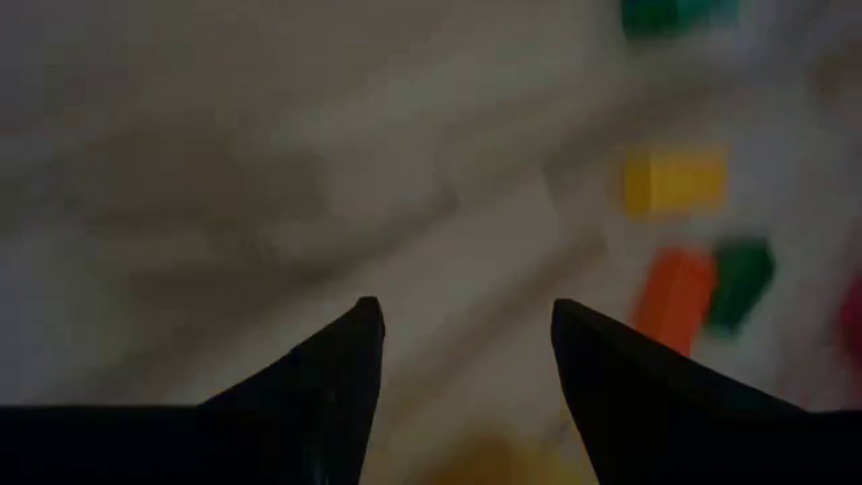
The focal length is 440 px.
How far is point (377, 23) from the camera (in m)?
0.181
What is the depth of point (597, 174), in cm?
24.4
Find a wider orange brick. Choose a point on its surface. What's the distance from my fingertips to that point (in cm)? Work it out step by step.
Where the fingertips would meet: at (474, 322), depth ≈ 11.0 cm
Wider orange brick: at (671, 309), depth ≈ 25.3 cm
Forward = object depth − fingertip depth = 25.3 − 11.0 = 14.3 cm
Right of the fingertips ≈ 12.8 cm
Down from the fingertips ≈ 1.8 cm
Distance = √(forward² + right² + down²) = √(14.3² + 12.8² + 1.8²) = 19.3 cm
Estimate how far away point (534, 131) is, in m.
0.221
